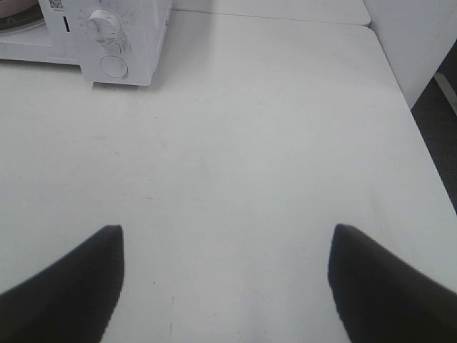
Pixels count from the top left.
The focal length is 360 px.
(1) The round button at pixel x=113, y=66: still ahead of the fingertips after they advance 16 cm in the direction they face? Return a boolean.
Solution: True
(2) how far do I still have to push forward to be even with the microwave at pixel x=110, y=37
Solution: 35.7 cm or so.
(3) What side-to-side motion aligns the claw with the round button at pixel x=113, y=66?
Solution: 14.7 cm left to line up with the round button at pixel x=113, y=66.
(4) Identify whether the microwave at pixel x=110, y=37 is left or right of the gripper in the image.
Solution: Left.
